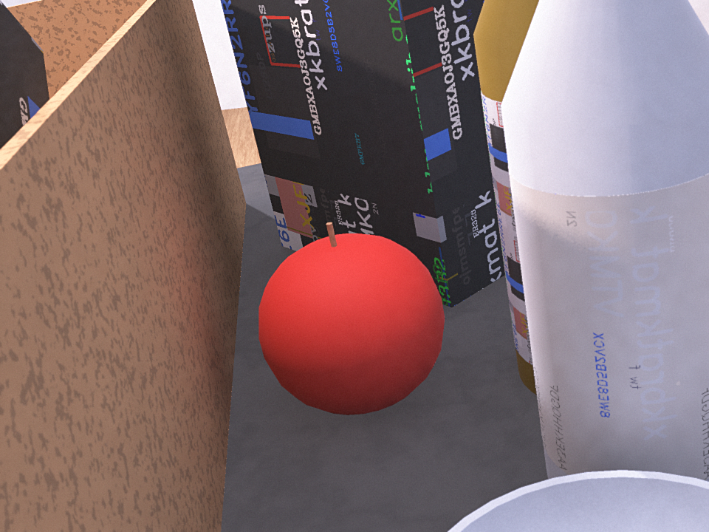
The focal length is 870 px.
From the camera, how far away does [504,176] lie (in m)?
0.326

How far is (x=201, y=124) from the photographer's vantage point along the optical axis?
1.662 feet

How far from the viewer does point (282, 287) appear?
352 mm

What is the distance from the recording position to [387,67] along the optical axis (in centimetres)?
40.6

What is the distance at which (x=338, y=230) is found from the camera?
49.9 cm

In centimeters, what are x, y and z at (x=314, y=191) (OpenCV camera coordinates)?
(-2.3, -4.3, 50.2)

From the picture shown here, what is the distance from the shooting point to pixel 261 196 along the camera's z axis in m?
0.657

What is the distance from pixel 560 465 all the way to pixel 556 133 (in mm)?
121

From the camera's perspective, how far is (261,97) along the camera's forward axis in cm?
50.5

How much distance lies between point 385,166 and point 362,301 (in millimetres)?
121

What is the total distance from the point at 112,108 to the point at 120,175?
0.026 m

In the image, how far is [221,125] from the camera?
599 millimetres

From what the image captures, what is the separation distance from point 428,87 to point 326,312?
128 mm

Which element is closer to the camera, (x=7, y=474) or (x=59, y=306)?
(x=7, y=474)

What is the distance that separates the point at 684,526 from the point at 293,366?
0.157 meters

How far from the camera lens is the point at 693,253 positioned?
9.65 inches

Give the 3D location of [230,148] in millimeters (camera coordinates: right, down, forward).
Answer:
(-89, -84, 623)

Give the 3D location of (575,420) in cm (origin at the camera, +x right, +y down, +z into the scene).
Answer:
(7.1, 5.0, 28.0)

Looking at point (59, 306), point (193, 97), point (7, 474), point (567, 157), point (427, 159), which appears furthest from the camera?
point (193, 97)

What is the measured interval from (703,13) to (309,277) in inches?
140.90

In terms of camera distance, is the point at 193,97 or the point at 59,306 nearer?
the point at 59,306

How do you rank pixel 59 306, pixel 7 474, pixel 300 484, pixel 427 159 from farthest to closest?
pixel 427 159 → pixel 300 484 → pixel 59 306 → pixel 7 474
